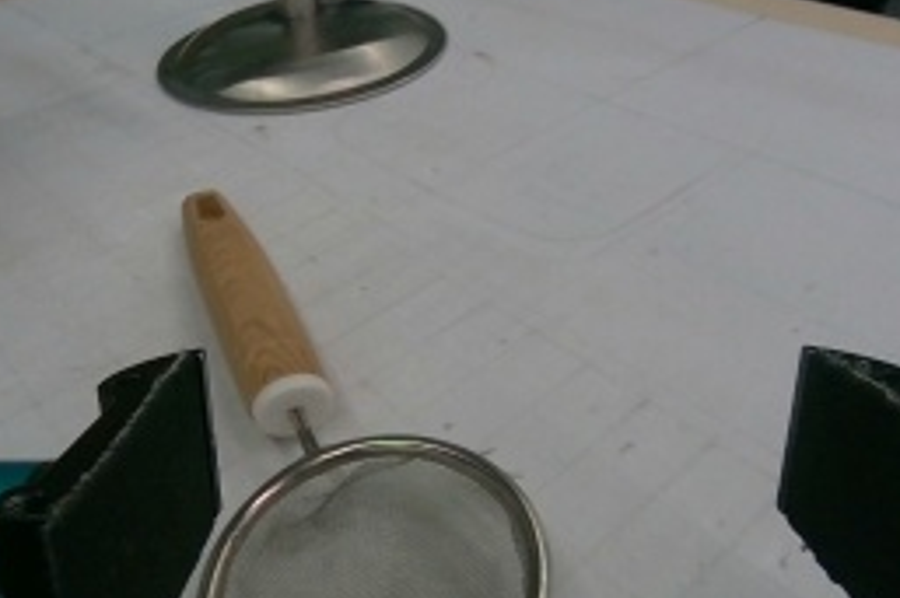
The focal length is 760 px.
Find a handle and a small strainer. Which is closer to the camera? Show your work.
Handle: at (257, 319), depth ~ 20.1 cm
Small strainer: at (376, 582), depth ~ 16.6 cm
Depths: 16.6 < 20.1
Closer: small strainer
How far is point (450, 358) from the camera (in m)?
0.216
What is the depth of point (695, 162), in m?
0.286
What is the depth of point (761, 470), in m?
0.180
